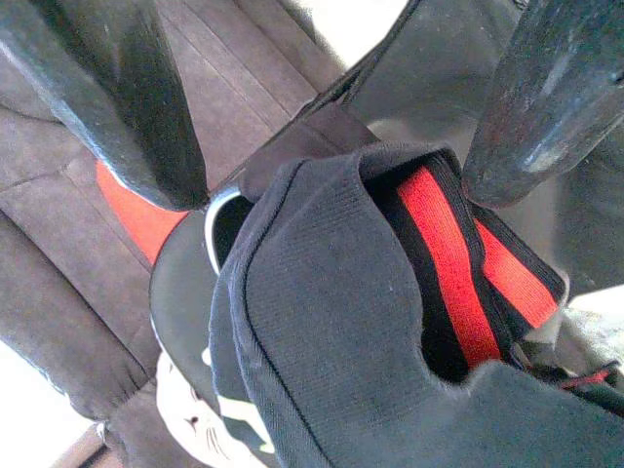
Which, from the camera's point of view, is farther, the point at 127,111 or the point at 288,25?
the point at 288,25

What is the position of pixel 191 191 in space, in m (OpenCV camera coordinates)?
(-0.028, -0.011, 0.091)

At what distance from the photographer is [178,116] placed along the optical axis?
81 mm

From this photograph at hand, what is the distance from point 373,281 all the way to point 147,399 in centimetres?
109.0

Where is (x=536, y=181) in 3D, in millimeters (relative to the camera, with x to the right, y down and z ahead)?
(46, -12, 79)

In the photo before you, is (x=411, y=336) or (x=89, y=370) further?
(x=89, y=370)

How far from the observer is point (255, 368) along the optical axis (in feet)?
0.358

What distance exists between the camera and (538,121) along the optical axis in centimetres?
6.5

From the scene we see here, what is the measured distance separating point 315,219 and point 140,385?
3.642 feet

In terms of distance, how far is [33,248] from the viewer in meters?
1.010

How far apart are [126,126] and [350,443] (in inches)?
3.56

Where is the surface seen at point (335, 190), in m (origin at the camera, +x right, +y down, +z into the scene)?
(0.006, -0.013, 0.105)

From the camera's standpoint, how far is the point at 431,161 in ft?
0.357

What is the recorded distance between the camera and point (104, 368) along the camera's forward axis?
39.79 inches

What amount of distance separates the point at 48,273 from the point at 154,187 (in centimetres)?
114.1

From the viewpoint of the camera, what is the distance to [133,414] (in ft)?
3.293

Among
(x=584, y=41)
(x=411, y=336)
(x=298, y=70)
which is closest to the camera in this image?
(x=584, y=41)

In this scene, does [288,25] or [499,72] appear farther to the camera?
[288,25]

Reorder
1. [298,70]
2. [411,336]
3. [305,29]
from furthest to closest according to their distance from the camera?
[305,29]
[298,70]
[411,336]

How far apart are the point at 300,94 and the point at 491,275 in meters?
0.707

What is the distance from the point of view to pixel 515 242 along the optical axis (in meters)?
0.105

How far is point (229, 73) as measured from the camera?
70.5 centimetres
